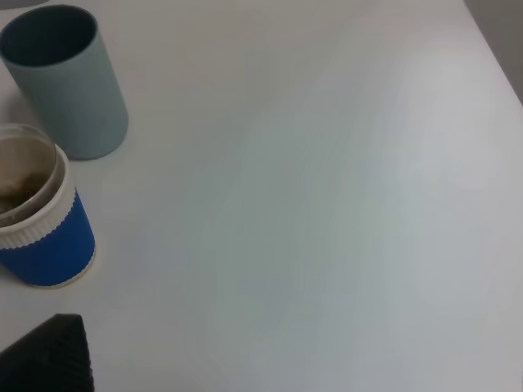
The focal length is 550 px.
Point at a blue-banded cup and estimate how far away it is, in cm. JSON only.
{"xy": [41, 230], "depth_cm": 32.7}
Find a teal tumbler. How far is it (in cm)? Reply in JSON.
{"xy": [67, 85], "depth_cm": 39.0}
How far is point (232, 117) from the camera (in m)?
0.484
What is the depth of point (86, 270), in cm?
39.0
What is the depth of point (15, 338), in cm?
36.2
